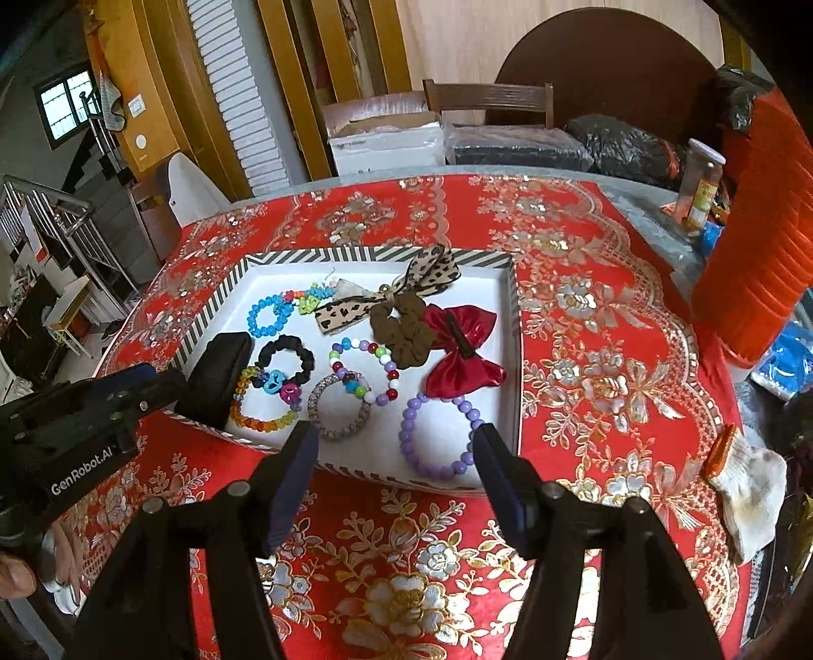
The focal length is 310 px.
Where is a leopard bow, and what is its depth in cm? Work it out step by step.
Position in the image: (433, 269)
Edges: (315, 315), (454, 261)
Apparent size = √((454 − 315)² + (315 − 261)²) = 149 px
True size ≈ 13.9 cm
Distance from the camera = focal length × true size / apparent size = 310 × 13.9 / 149 = 28.9 cm
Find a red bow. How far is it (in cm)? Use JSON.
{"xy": [464, 328], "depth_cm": 25.9}
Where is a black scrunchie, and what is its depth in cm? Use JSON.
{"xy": [286, 342], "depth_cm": 28.7}
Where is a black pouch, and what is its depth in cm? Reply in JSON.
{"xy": [213, 381], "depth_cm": 25.5}
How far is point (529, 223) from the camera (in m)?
0.379
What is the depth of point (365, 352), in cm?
28.2
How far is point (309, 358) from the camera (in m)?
0.271
